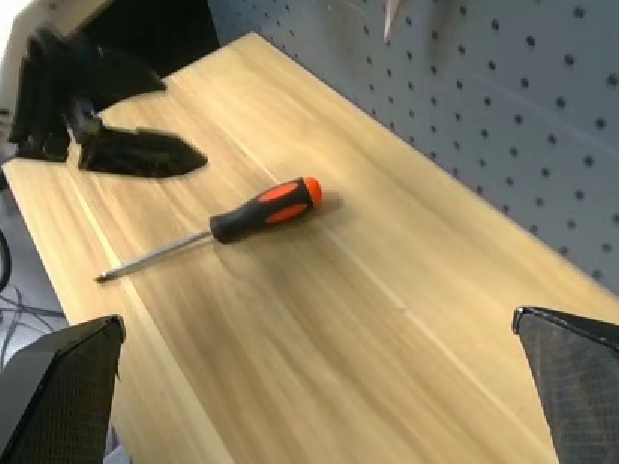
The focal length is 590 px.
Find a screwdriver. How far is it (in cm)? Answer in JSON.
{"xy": [284, 202], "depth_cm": 41.8}
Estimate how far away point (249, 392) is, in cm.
35.4
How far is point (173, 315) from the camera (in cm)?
40.3
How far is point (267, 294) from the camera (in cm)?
39.4
